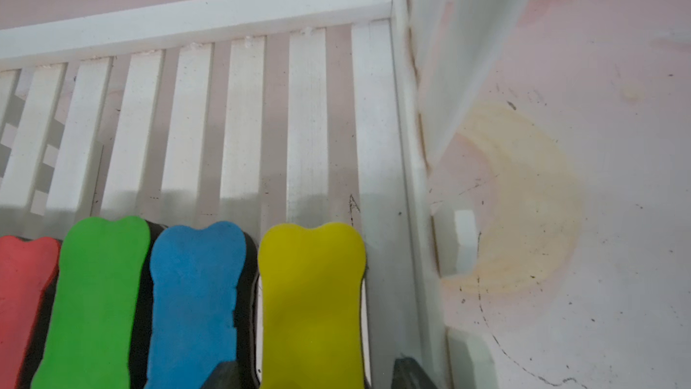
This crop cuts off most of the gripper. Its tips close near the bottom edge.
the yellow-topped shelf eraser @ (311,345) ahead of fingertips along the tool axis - 1.2 cm
